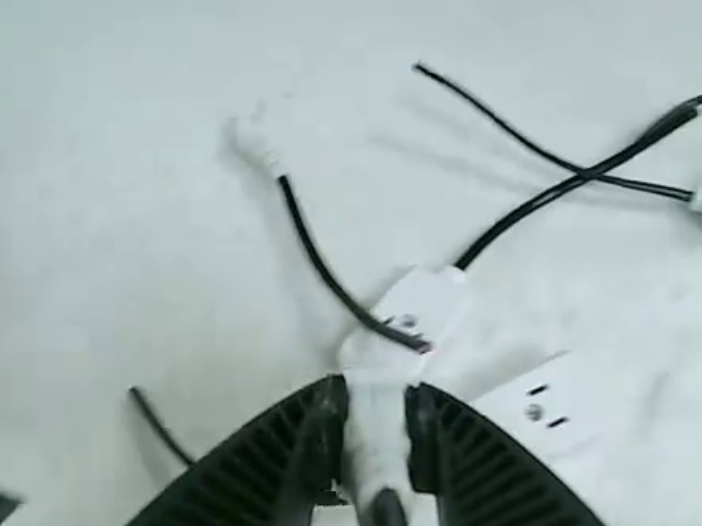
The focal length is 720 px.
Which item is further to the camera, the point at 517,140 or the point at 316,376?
the point at 517,140

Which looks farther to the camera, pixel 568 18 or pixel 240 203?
pixel 568 18

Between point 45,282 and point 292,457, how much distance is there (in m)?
0.225

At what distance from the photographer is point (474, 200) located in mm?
310

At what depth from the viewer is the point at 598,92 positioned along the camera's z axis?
0.345 m

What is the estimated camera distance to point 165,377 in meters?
0.271

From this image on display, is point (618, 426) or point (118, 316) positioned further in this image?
point (118, 316)

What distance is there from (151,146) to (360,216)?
0.108 meters

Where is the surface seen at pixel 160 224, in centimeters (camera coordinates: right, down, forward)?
(-8.2, -1.7, 31.5)

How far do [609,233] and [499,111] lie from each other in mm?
84

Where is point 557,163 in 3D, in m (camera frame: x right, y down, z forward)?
(0.090, -0.043, 0.312)

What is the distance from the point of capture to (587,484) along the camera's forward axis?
9.25 inches

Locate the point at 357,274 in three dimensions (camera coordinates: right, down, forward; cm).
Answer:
(0.3, 0.5, 29.2)

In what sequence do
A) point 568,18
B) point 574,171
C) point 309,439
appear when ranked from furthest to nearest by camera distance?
point 568,18, point 574,171, point 309,439

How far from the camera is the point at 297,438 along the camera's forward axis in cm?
11.5

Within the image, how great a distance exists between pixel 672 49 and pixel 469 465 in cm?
32.1

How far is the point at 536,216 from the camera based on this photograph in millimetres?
303

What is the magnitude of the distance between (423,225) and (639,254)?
0.088m

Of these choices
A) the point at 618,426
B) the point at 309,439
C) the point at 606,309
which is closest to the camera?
the point at 309,439

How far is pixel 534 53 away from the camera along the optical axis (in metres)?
0.365

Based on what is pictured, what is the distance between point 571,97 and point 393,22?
104mm

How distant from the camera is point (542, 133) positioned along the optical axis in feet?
1.086

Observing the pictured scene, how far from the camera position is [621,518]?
0.228 meters
